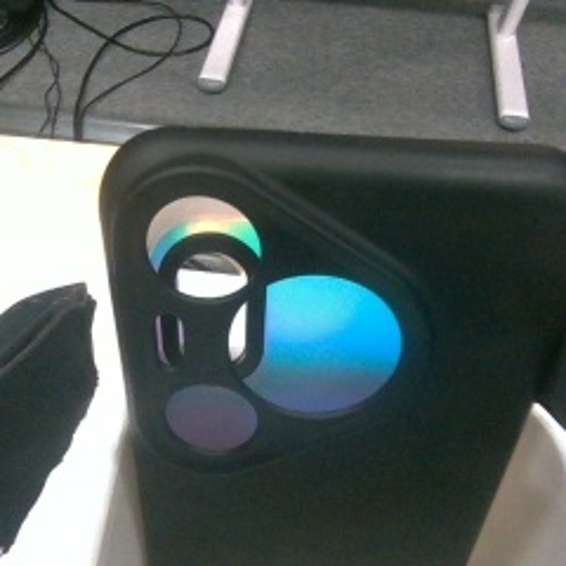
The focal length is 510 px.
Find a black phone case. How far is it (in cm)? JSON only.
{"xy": [352, 354], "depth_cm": 7.9}
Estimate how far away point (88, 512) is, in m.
0.19
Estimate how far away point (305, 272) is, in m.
0.07
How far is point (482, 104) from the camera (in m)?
1.32
